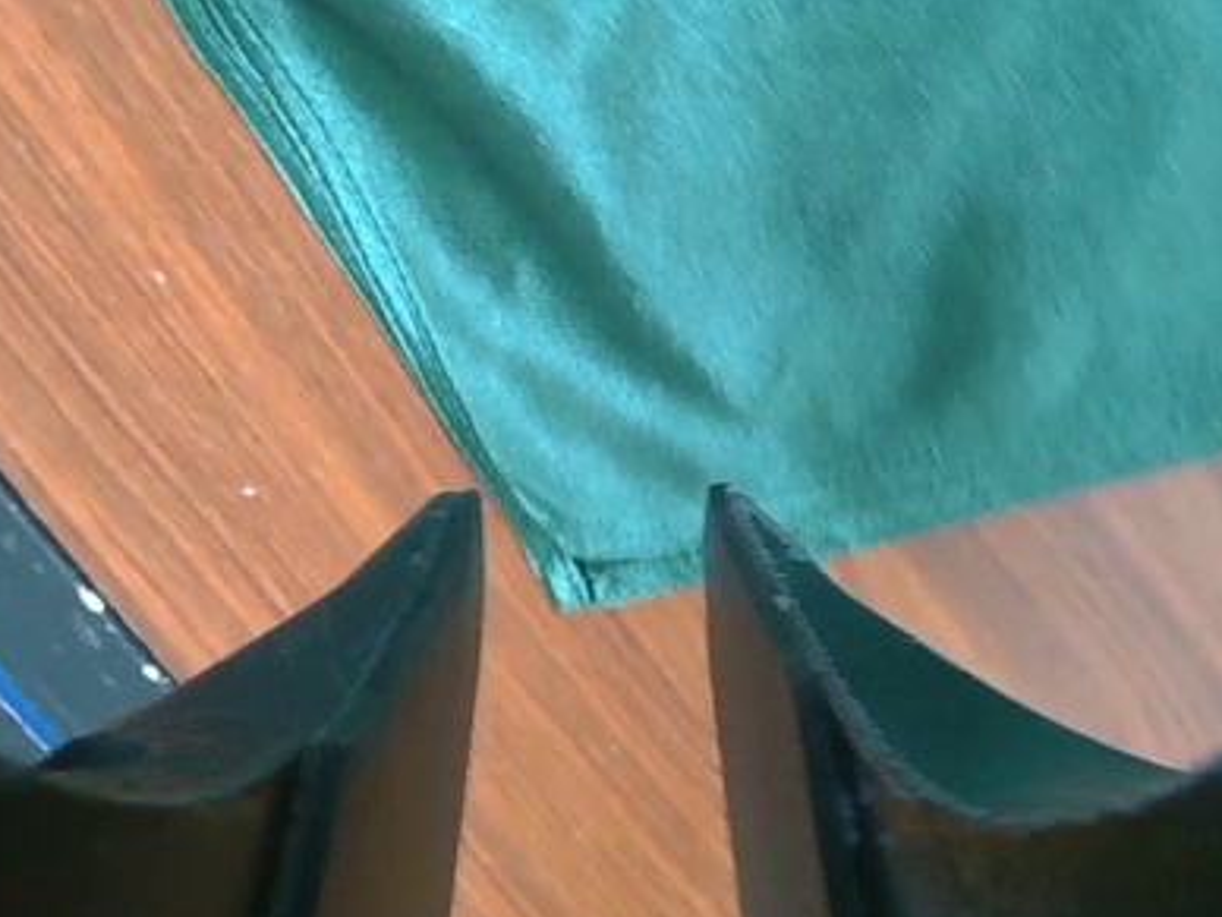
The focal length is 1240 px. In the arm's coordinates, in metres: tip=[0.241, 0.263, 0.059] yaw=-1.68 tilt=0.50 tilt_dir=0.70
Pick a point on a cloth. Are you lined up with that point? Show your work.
Cloth: at (886, 61)
Where the gripper would land: (712, 329)
Gap right in the picture ≈ 0.022 m
Gap up in the picture ≈ 0.045 m
Picture right, in the arm's axes = (cos(yaw), sin(yaw)) = (cos(-1.68), sin(-1.68)) = (-0.109, -0.994)
Picture up, in the arm's axes = (-sin(yaw), cos(yaw)) = (0.994, -0.109)
Move = gap right * picture right + gap up * picture up = 0.022 * (-0.109, -0.994) + 0.045 * (0.994, -0.109) = (0.042, -0.027) m
Goal = tip + move = (0.241, 0.263) + (0.042, -0.027) = (0.283, 0.236) m
Distance to move = sqrt(0.042^2 + (-0.027)^2) = 0.050 m
Lined up (within 0.02 m)? 0.050 >= 0.02, so no
